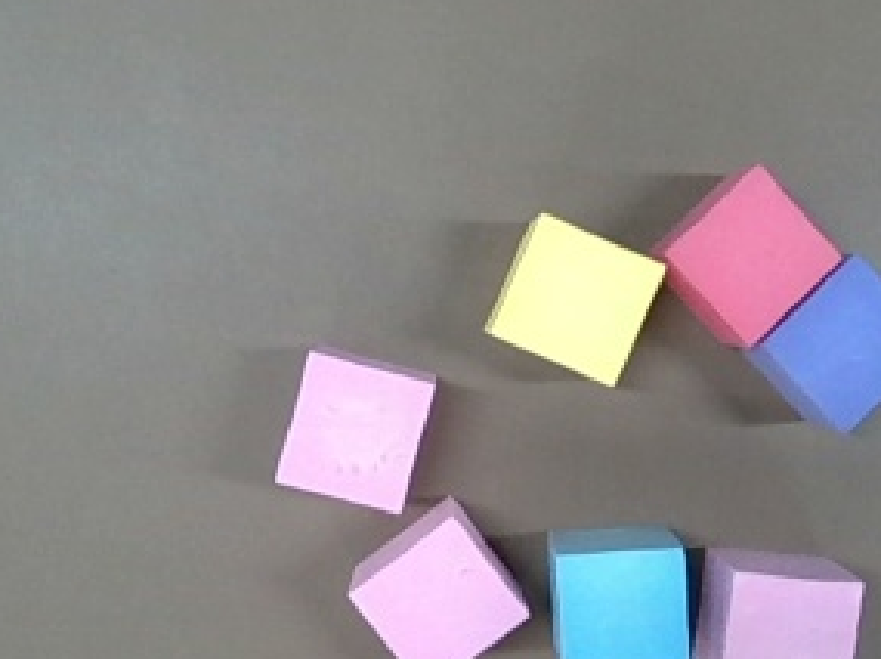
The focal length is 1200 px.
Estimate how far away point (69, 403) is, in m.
0.60
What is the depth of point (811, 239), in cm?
54.8
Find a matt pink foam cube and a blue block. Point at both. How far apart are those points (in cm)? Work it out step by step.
Matt pink foam cube: pixel (360, 406), depth ~ 55.0 cm
Blue block: pixel (613, 577), depth ~ 56.4 cm
Difference across the image ~ 14.2 cm
Depth difference = 56.4 - 55.0 = 1.4 cm
Total distance = sqrt(difference across the image**2 + depth difference**2) = sqrt(14.2**2 + 1.4**2) = 14.3 cm
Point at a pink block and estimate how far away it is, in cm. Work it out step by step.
Location: (437, 592)
Opposite edges: (395, 539), (480, 654)
Span in the image = sqrt((480 - 395)**2 + (654 - 539)**2) = 143 px
Actual span ~ 6.7 cm
Depth = focal length * actual span / span in the image = 1200 * 6.7 / 143 = 56.2 cm
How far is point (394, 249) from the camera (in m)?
0.60
